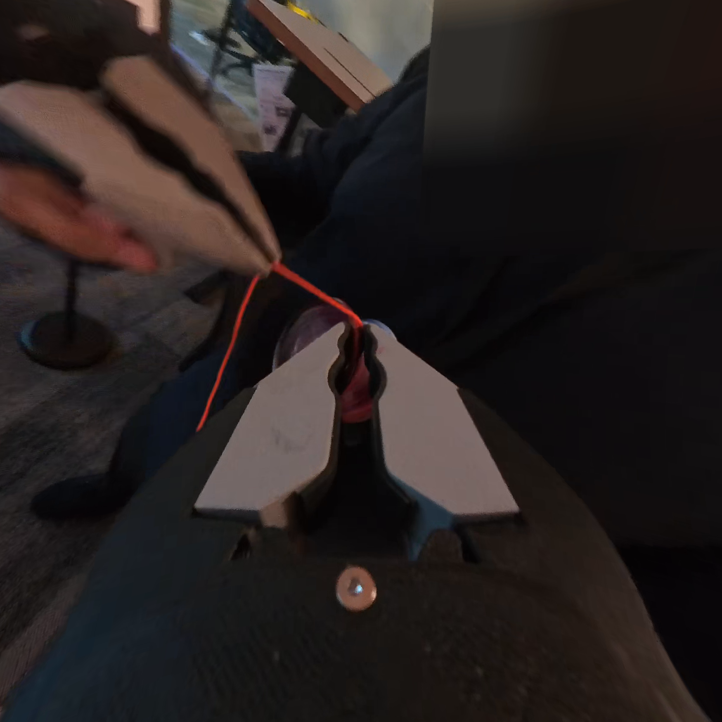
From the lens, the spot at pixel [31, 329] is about 1113 mm away.
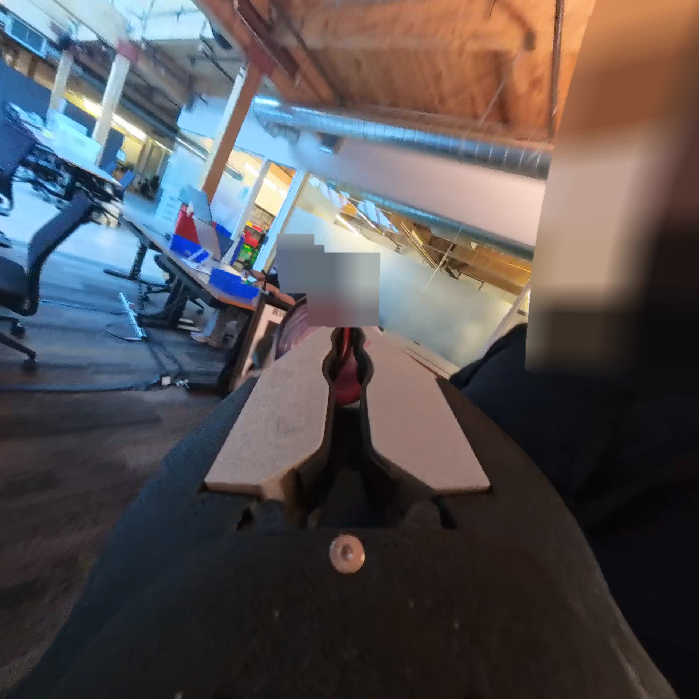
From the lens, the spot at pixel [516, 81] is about 2585 mm away.
